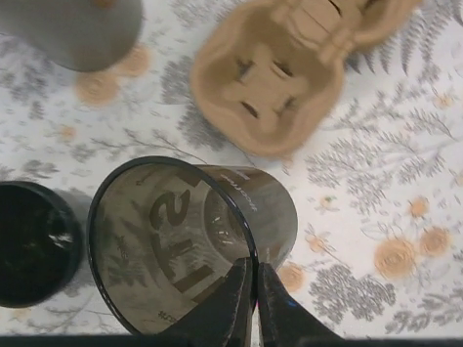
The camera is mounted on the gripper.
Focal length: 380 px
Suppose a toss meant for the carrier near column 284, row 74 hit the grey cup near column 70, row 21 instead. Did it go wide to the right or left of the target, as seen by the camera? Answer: left
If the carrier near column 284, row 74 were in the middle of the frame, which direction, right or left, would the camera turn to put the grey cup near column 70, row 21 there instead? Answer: left
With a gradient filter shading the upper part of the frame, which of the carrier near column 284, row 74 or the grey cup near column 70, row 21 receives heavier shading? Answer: the grey cup
